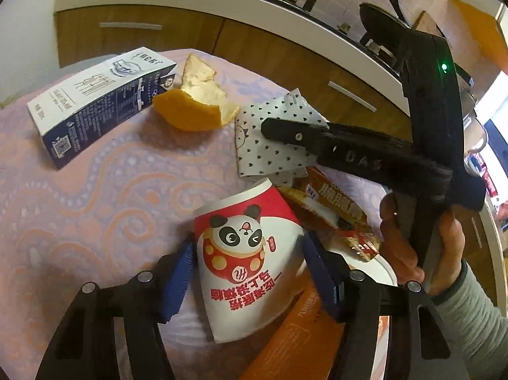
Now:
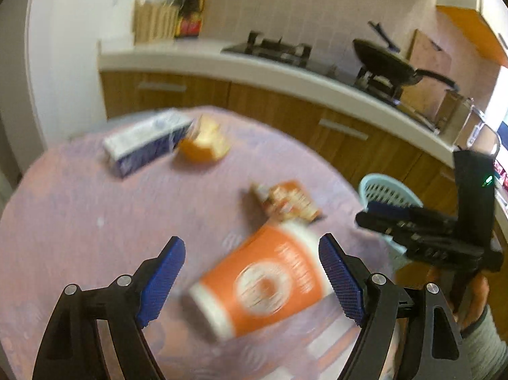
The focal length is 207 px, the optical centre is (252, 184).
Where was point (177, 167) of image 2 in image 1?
[149, 138]
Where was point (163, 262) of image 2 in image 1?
on the gripper
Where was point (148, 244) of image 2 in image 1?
hidden
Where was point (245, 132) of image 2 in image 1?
[247, 85]
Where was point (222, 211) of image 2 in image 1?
hidden
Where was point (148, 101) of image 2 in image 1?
[111, 44]
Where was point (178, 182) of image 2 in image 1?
[153, 168]
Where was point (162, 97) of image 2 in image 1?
[129, 38]
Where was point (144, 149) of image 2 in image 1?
[95, 111]
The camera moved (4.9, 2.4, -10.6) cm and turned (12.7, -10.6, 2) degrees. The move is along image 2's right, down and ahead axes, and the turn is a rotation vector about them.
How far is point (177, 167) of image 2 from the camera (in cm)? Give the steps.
In image 1: (149, 138)
Lens distortion: too large to triangulate
Estimated depth ≈ 27.1 cm
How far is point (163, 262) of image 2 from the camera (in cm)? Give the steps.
In image 1: it moves with the camera, so can't triangulate
Estimated depth ≈ 8.5 cm
